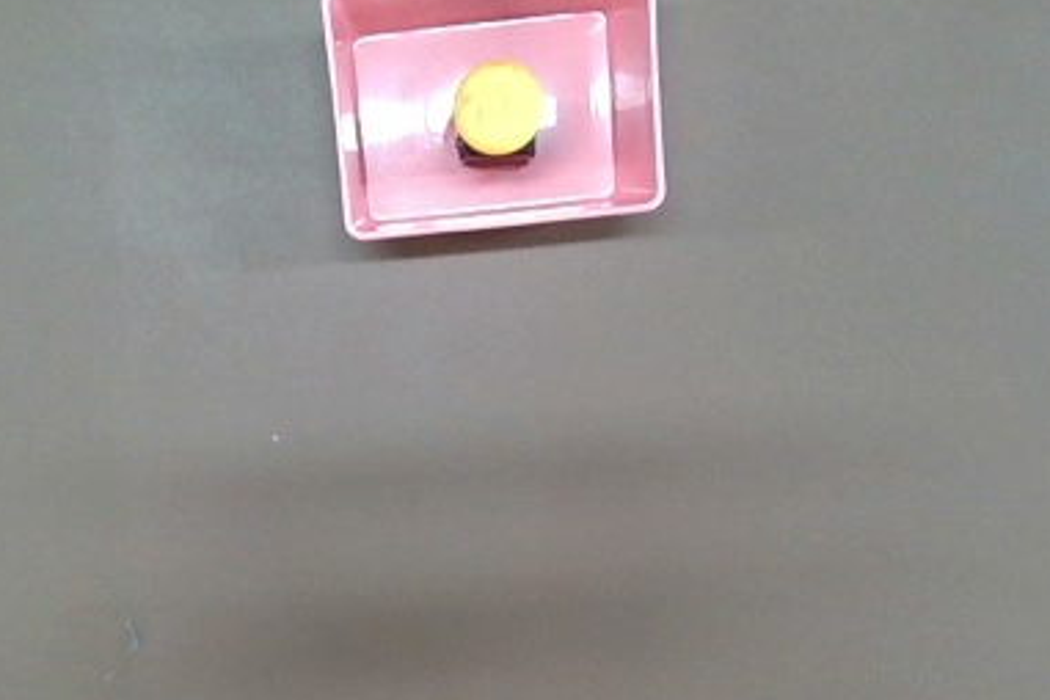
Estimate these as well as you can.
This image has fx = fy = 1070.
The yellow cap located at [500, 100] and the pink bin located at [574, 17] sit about 4.1 inches from each other.
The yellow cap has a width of 1.5 inches.
